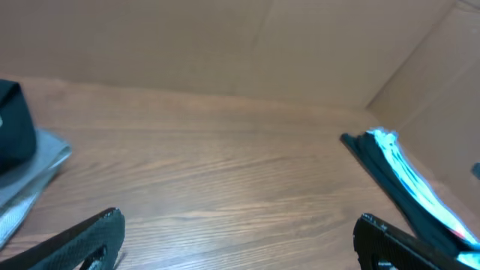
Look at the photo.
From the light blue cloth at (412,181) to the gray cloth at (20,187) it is 90.7 cm.
